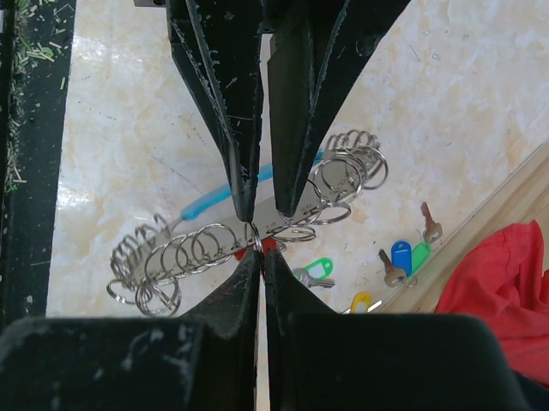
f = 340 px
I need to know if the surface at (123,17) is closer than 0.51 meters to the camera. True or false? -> true
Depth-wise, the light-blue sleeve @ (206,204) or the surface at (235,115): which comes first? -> the surface at (235,115)
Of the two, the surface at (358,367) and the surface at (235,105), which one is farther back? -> the surface at (235,105)
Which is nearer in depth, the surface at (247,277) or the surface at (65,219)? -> the surface at (247,277)
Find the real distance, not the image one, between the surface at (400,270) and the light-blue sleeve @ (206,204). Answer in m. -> 0.230 meters
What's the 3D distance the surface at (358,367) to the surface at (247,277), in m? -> 0.074 meters
